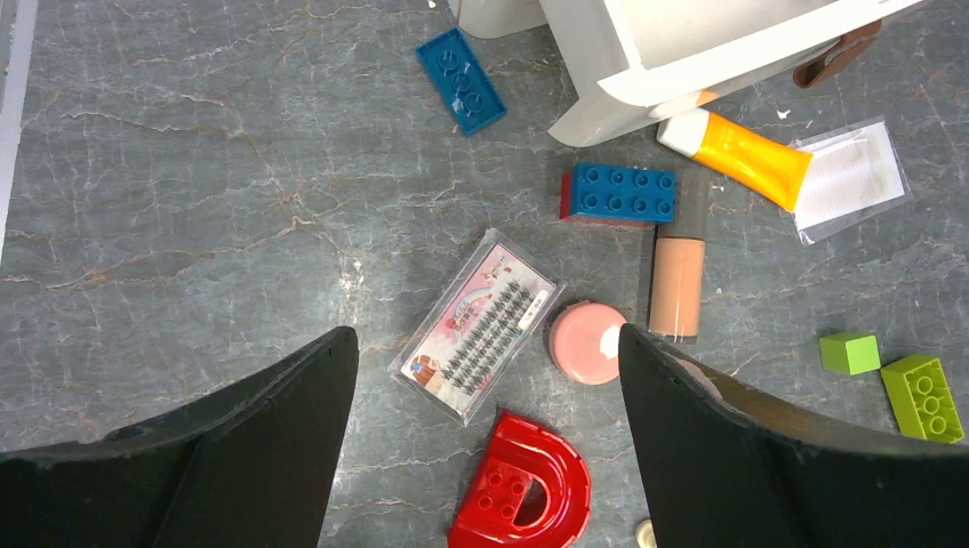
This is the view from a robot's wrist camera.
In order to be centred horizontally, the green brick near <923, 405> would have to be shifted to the left.
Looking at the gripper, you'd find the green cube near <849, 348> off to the right in this shot.
